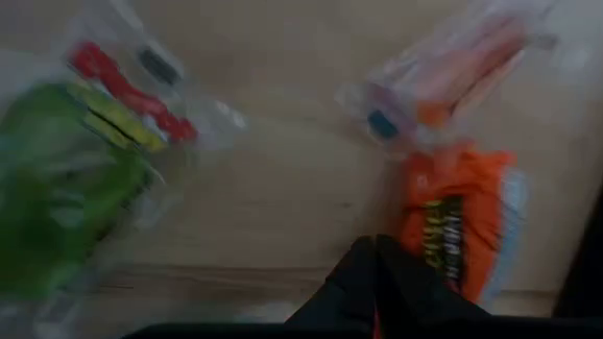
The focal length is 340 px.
(1) Is the claim 'the green candy located at (63, 198) is not on the left side of the photo' correct?
Solution: no
(2) Seen from behind a backlit sign showing this photo, does the green candy located at (63, 198) appear to the left or right of the orange candy located at (453, 225)?
Solution: right
(3) If the green candy located at (63, 198) and the orange candy located at (453, 225) were lined up directly in front of the lens without changing how far each is from it, which would be at least partly hidden, the orange candy located at (453, 225) or the green candy located at (63, 198)?
Solution: the orange candy
